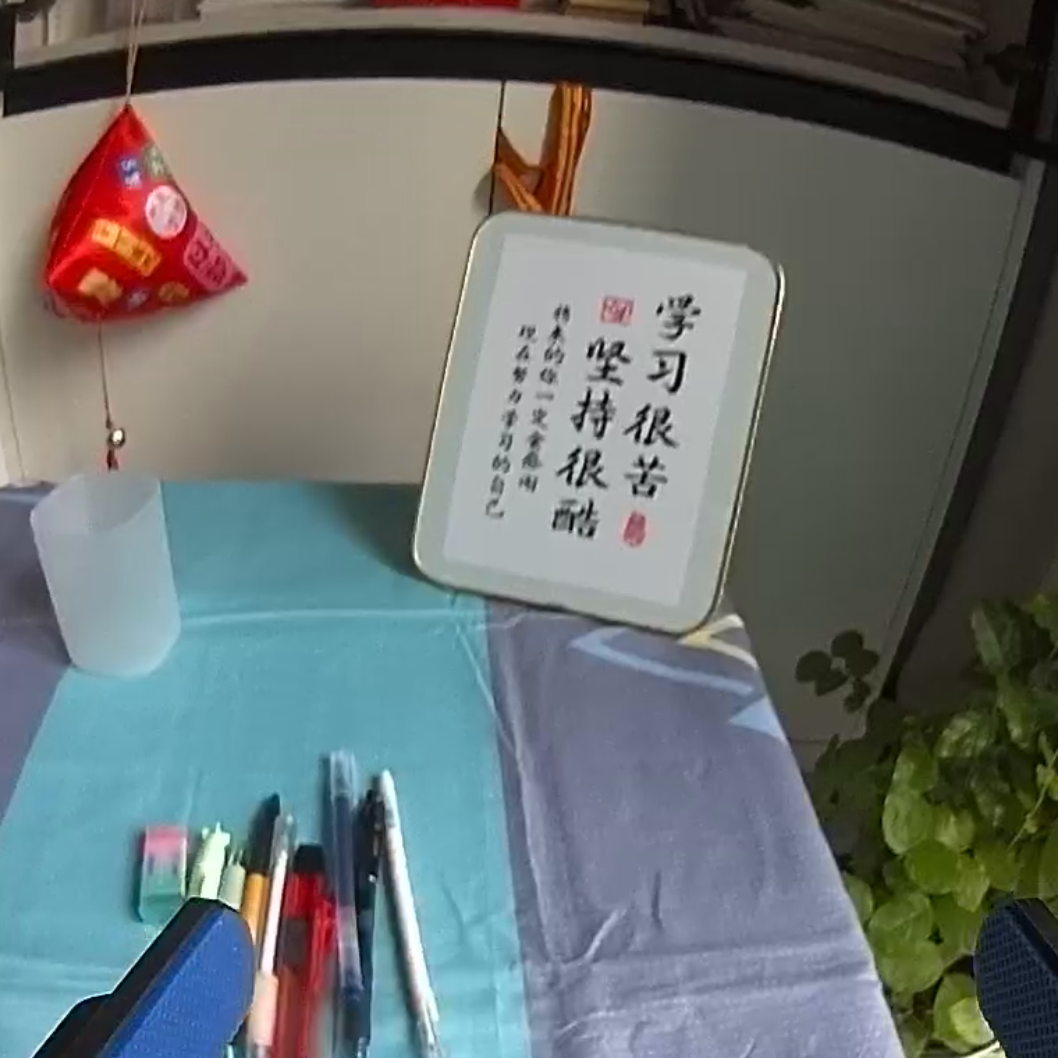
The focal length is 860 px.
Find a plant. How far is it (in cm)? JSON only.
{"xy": [1053, 787], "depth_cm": 55.3}
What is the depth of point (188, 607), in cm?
48.5
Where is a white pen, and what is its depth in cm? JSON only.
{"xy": [387, 794], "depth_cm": 38.6}
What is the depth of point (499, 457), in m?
0.514
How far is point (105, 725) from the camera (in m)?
0.397
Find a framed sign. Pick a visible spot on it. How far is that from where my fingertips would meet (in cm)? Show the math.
Where the fingertips would meet: pixel (624, 891), depth ≈ 12.9 cm
Framed sign: pixel (611, 354), depth ≈ 49.5 cm
Ahead = object depth − fingertip depth = 49.5 − 12.9 = 36.6 cm
Right of the fingertips ≈ -0.4 cm
Down from the fingertips ≈ -21.7 cm
Distance = √(ahead² + right² + down²) = √(36.6² + (-0.4)² + (-21.7)²) = 42.6 cm
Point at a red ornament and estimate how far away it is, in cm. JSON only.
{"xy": [132, 252], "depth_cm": 56.9}
